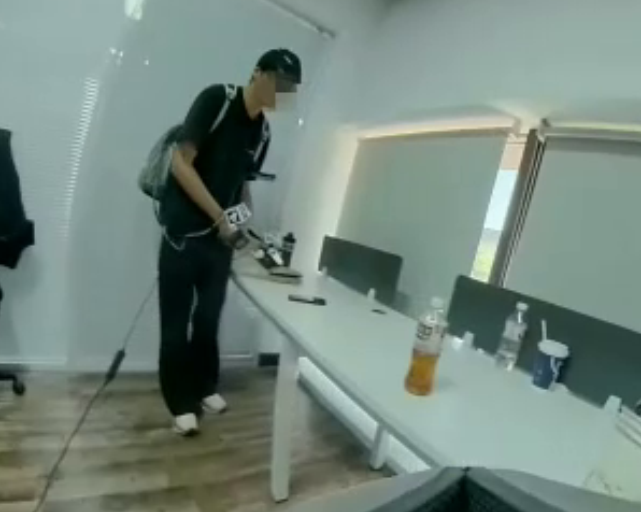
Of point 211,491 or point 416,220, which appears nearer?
point 211,491

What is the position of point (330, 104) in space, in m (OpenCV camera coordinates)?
(0.018, -1.028, 2.258)

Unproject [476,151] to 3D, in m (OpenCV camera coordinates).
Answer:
(0.697, -0.528, 1.424)

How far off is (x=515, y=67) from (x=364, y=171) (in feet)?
3.80

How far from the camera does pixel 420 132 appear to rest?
1.79 m

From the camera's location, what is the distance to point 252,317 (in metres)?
2.28

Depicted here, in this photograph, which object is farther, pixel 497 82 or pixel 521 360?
pixel 497 82

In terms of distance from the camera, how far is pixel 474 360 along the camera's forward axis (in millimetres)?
903

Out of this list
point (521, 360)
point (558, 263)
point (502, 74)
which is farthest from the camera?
point (502, 74)

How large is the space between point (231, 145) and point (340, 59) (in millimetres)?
1255

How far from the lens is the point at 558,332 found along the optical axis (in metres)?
0.74

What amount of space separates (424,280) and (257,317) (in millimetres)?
1227

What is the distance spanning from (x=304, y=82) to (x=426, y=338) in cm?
203.3

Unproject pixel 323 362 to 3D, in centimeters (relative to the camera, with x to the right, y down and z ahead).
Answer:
(-0.2, 25.7, 79.2)

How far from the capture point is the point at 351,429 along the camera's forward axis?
5.386 ft

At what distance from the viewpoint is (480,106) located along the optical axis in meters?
1.32

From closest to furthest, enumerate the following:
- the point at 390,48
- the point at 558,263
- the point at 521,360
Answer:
the point at 521,360 < the point at 558,263 < the point at 390,48

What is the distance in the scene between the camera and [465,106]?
4.579 feet

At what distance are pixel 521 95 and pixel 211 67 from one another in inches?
65.62

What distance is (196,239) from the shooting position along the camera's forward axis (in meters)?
1.50

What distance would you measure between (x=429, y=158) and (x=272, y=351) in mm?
1640

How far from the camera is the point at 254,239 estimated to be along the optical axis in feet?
5.04

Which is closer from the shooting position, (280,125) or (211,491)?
(211,491)
